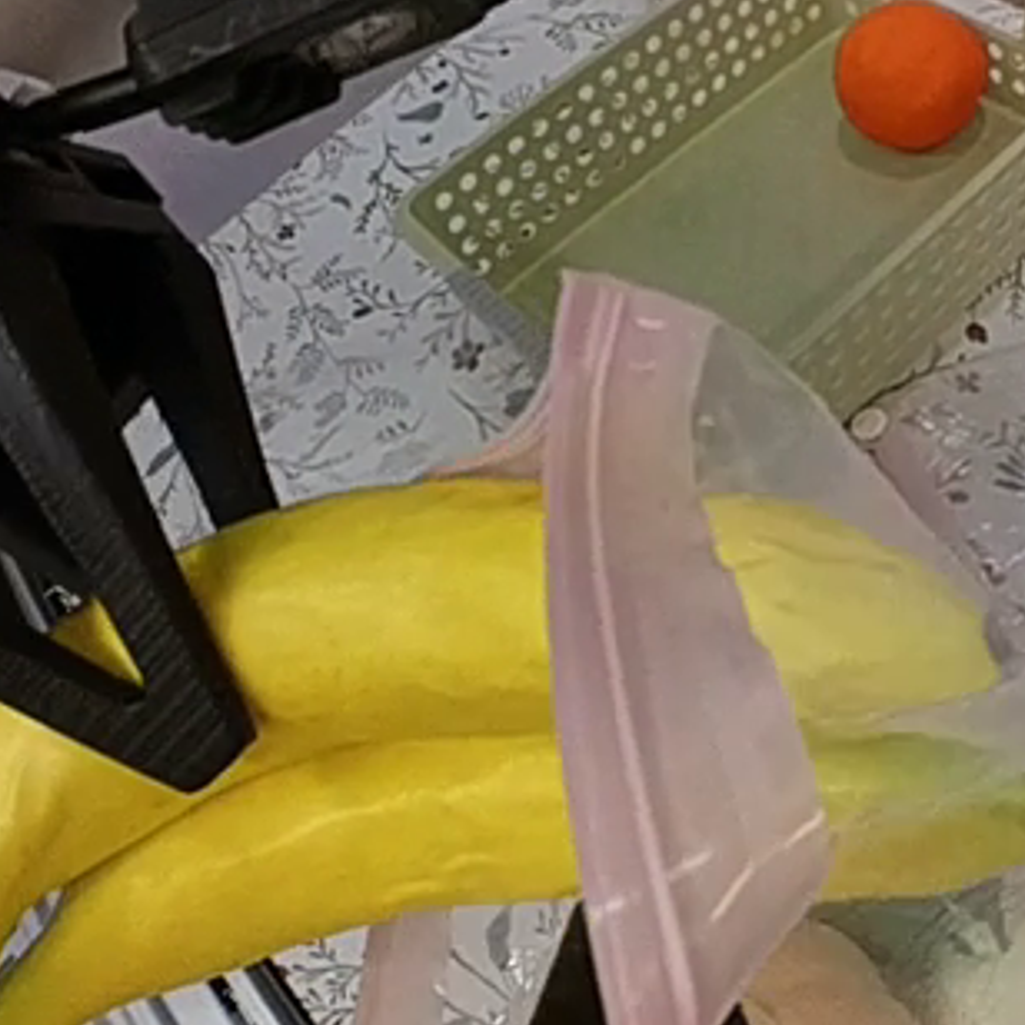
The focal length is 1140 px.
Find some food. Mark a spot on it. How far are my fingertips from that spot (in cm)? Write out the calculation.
Where the fingertips would meet: pixel (636, 933), depth ≈ 9.3 cm
Food: pixel (916, 61), depth ≈ 51.4 cm
Ahead = object depth - fingertip depth = 51.4 - 9.3 = 42.1 cm
Right of the fingertips ≈ 13.9 cm
Down from the fingertips ≈ -19.1 cm
Distance = √(ahead² + right² + down²) = √(42.1² + 13.9² + (-19.1)²) = 48.3 cm
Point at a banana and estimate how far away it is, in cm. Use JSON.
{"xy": [354, 840], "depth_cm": 14.8}
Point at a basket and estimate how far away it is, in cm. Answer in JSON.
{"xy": [693, 161], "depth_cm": 59.6}
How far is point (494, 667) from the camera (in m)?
0.14
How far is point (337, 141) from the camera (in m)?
0.71
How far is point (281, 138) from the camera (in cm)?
74.0
